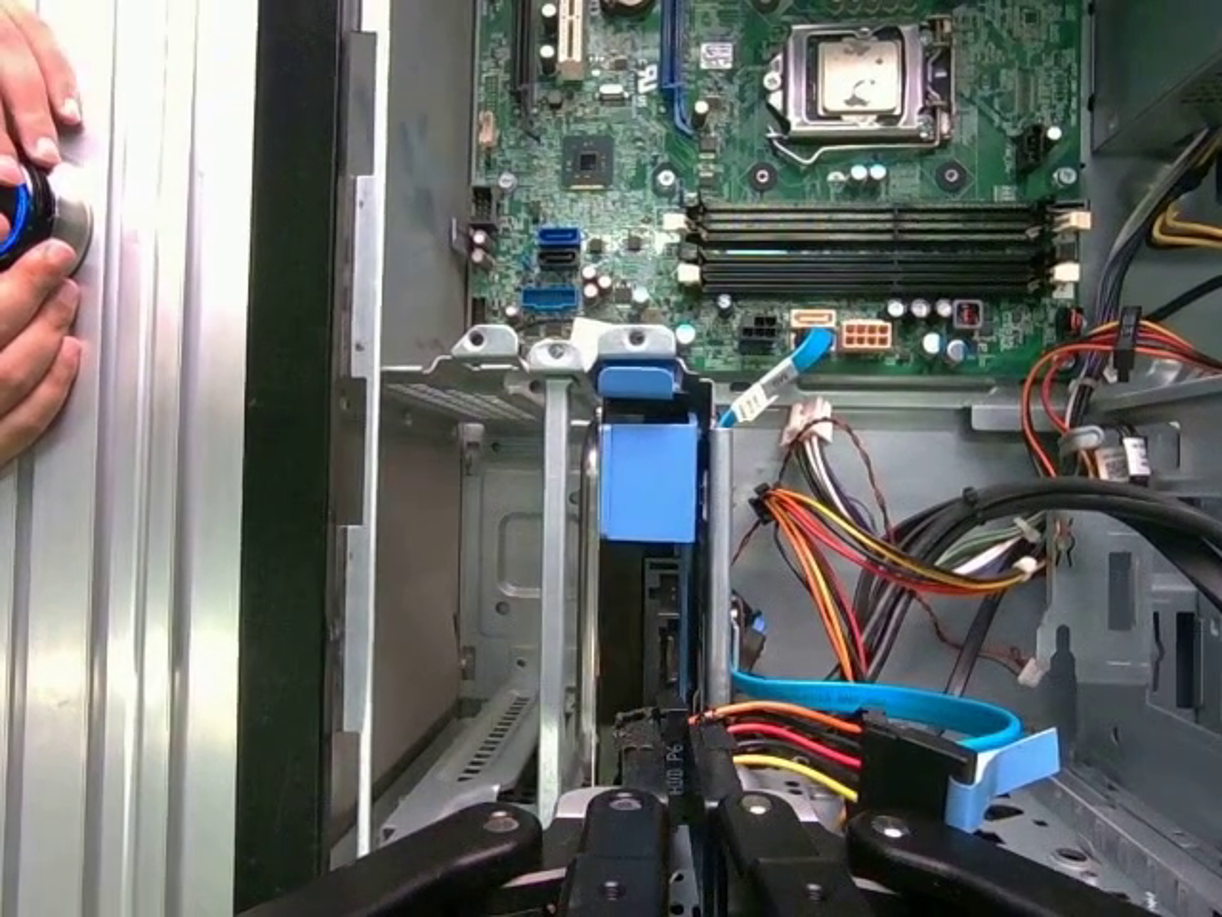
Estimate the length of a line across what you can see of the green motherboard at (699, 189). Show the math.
Real size ~ 24.2 cm
Edges: (474, 189), (1081, 189)
Apparent size = 1081 - 474 = 607 px
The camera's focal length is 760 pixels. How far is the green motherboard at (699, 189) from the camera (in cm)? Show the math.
Distance from the camera = focal length * real size / apparent size = 760 * 24.2 / 607 = 30.3 cm
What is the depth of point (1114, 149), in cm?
30.1
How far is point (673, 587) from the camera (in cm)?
17.1
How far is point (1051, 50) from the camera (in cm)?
29.8
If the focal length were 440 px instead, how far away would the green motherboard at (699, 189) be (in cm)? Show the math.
Distance from the camera = focal length * real size / apparent size = 440 * 24.2 / 607 = 17.5 cm
